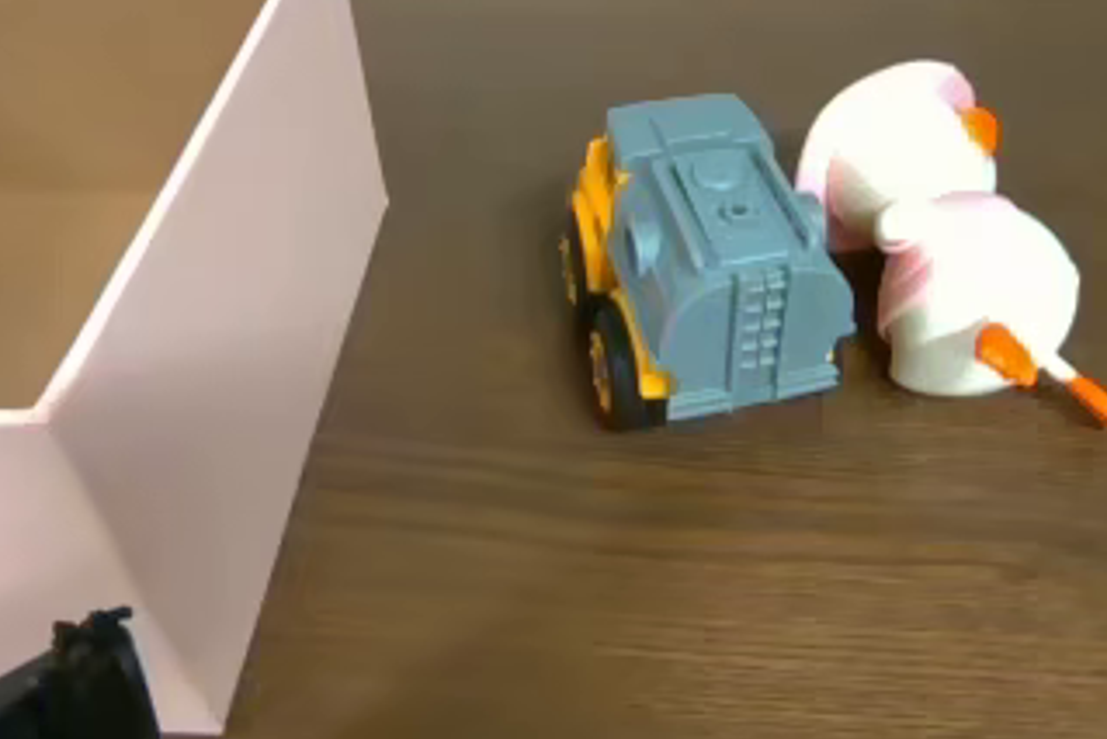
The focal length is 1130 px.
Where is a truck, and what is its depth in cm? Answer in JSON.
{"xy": [709, 293], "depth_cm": 25.5}
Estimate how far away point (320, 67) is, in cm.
30.1
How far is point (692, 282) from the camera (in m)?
0.255
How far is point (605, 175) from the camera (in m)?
0.306
